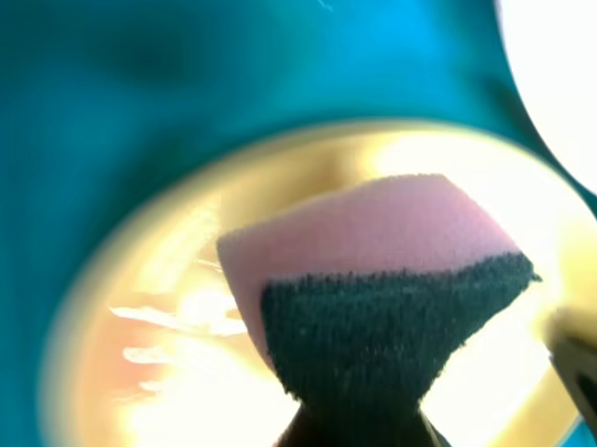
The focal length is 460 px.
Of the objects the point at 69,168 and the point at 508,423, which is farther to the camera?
the point at 508,423

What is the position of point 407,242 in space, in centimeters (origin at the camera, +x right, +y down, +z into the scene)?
(1.8, 0.3, 7.5)

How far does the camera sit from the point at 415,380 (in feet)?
0.228

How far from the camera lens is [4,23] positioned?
11.5cm

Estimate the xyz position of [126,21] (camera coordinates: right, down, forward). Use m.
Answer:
(-0.041, -0.049, 0.117)

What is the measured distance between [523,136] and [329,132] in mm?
64

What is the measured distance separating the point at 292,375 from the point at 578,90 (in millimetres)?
124

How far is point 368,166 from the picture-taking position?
0.137 metres

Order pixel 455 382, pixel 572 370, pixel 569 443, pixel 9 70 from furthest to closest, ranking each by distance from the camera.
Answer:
pixel 569 443 > pixel 455 382 > pixel 572 370 > pixel 9 70

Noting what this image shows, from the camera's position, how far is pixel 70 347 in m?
0.153

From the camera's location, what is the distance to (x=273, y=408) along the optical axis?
0.567 ft

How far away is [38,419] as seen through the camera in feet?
0.535

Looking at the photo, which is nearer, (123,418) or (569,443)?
(123,418)

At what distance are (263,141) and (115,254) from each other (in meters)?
0.055

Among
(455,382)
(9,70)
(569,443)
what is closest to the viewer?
(9,70)

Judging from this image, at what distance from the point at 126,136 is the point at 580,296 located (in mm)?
167

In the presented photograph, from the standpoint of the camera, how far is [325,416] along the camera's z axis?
0.229 ft

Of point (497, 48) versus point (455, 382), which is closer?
point (497, 48)

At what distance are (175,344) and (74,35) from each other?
0.095m

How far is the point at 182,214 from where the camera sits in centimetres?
13.8

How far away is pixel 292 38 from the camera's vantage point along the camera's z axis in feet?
0.399

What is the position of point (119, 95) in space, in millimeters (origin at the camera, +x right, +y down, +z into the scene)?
(-45, -33, 124)

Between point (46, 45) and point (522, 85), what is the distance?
12.7cm
